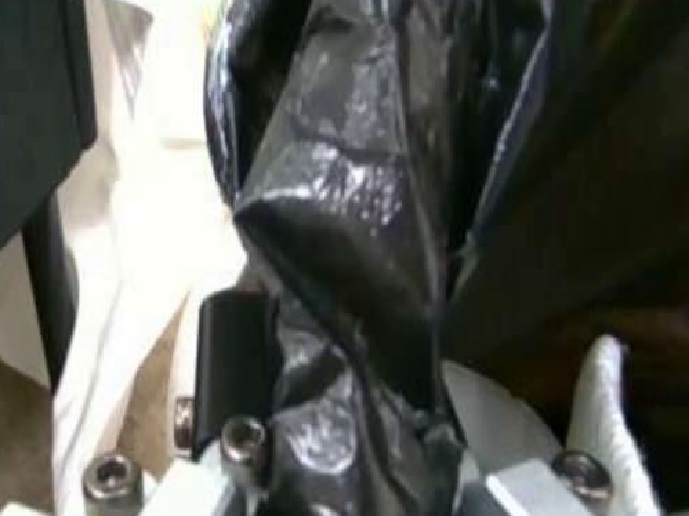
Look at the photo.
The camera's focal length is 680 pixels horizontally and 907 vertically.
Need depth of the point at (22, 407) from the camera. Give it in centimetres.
approximately 48.3cm

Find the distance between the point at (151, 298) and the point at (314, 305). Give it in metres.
approximately 0.333m

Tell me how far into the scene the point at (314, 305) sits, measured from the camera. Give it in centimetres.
approximately 9.8cm

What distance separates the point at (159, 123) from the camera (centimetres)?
approximately 38.3cm

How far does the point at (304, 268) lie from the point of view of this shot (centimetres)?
approximately 9.8cm

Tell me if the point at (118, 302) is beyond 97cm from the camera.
no

